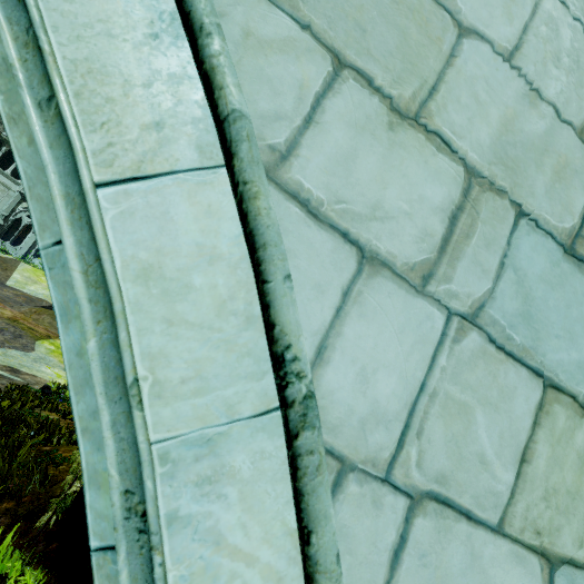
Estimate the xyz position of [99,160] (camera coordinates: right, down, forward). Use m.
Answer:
(-0.40, -0.27, 0.69)

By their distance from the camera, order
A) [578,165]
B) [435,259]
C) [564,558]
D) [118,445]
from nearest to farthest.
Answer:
[118,445] → [435,259] → [564,558] → [578,165]

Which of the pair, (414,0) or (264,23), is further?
(414,0)

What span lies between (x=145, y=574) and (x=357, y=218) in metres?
0.93

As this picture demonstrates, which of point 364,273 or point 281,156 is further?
point 364,273

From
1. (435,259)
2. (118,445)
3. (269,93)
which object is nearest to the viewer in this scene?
(118,445)

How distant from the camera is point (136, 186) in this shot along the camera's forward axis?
719mm

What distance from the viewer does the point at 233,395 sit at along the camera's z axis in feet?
2.53

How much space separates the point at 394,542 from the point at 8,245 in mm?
40945

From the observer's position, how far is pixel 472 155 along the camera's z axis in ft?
3.63

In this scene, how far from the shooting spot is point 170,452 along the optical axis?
2.36 feet

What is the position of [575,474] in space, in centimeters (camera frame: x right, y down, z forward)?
(86, 55, 117)

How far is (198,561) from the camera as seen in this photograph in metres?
0.73

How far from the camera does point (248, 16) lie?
0.86 m

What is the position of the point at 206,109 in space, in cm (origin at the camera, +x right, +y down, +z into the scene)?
(-20, -42, 78)

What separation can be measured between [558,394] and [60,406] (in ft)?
35.9

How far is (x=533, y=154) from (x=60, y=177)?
139cm

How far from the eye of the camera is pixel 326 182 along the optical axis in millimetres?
905

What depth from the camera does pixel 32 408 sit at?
774 centimetres

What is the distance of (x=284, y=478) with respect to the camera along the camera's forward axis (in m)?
0.80

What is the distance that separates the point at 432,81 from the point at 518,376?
91 centimetres

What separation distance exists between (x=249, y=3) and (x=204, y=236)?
2.02 ft

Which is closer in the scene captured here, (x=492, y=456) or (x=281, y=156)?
(x=281, y=156)
